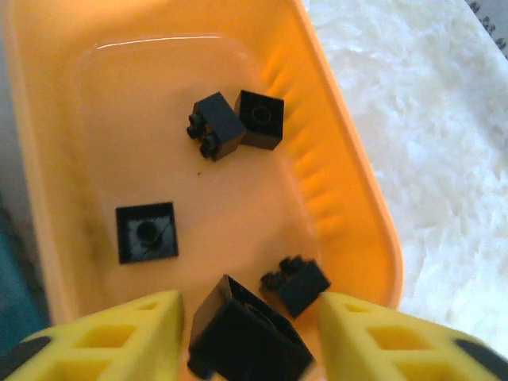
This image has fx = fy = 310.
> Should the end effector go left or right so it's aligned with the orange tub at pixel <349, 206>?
right
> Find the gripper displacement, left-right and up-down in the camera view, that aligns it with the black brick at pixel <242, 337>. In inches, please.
left by 0.1 / down by 0.2
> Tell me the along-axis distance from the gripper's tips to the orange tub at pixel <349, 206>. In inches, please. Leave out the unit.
3.8
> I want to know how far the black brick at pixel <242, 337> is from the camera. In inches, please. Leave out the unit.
3.5
